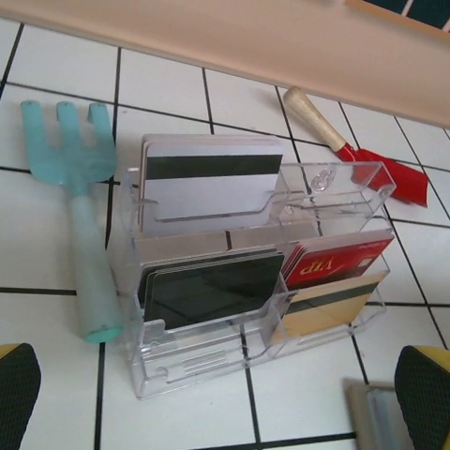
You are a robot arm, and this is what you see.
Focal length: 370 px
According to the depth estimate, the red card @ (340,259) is 26 cm from the camera.
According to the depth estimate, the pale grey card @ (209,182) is 21 cm from the camera.
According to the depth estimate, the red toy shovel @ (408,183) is 44 cm from the camera.
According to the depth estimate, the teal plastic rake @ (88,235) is 25 cm from the camera.
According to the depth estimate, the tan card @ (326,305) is 27 cm from the camera.
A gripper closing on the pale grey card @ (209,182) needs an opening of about 6 cm.
